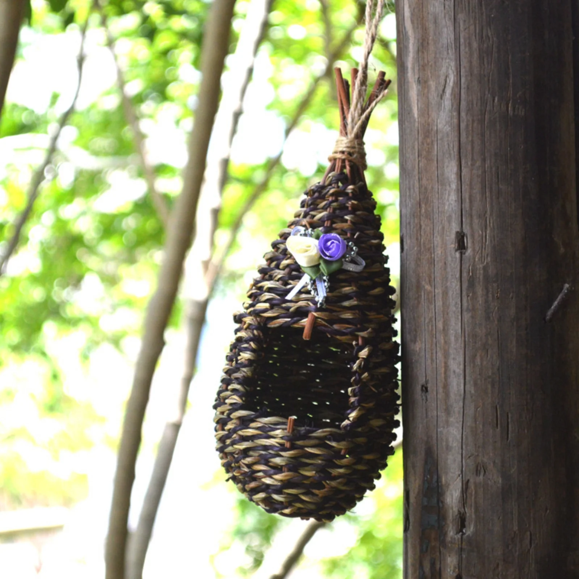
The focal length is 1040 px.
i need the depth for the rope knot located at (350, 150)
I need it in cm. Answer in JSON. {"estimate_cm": 59.3}
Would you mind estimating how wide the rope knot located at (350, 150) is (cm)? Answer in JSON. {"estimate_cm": 1.9}
